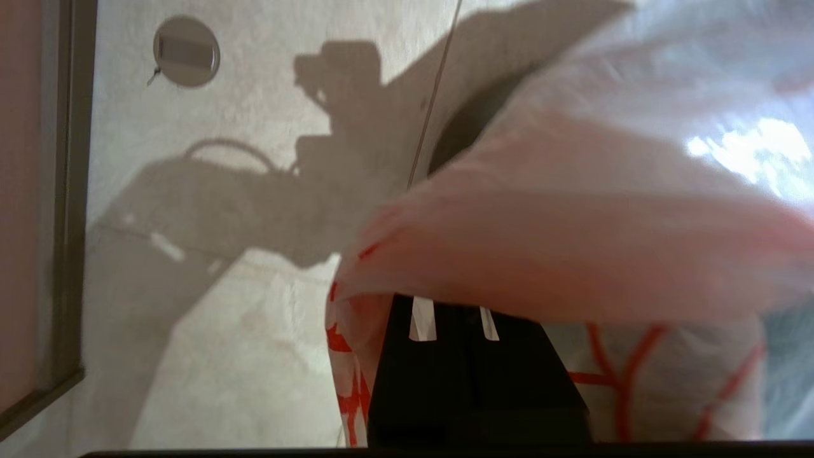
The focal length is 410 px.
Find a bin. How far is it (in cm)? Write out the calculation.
Location: (474, 124)
Opposite edges: (428, 168), (511, 72)
Size in pixels = √((511 - 428)² + (168 - 72)²) = 127 px
Real size ≈ 11.3 cm
Depth = focal length · real size / size in pixels = 410 · 11.3 / 127 = 36.5 cm
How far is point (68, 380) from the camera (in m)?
0.45
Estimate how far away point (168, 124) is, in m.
0.39
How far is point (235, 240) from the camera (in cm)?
41.7
